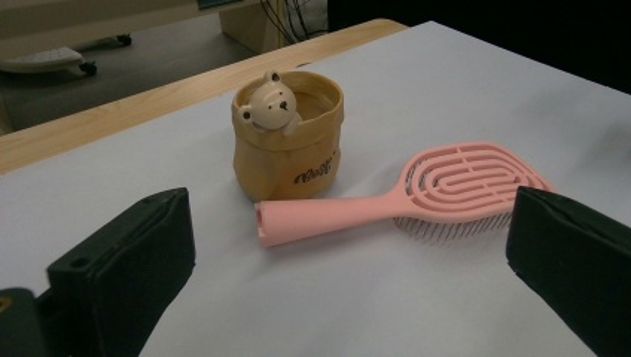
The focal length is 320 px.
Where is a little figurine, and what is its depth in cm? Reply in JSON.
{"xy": [270, 113], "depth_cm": 18.0}
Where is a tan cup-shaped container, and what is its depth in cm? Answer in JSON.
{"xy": [286, 165], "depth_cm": 21.6}
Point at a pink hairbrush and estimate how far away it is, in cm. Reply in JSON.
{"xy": [453, 192], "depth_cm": 22.8}
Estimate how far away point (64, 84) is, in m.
1.495
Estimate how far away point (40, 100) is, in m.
1.398
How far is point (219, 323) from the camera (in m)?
0.190
